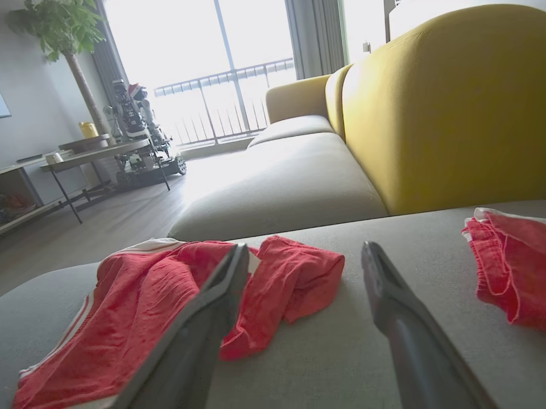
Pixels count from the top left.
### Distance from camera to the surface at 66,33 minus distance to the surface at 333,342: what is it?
207.3 centimeters

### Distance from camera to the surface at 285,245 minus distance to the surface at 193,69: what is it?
-293.1 centimeters

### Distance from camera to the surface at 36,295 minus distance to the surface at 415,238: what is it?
12.0 centimeters

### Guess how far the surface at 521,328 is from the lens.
20.9 centimeters

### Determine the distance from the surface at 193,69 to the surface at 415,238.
346.5 centimeters

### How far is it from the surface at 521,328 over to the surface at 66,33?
315.6 centimeters

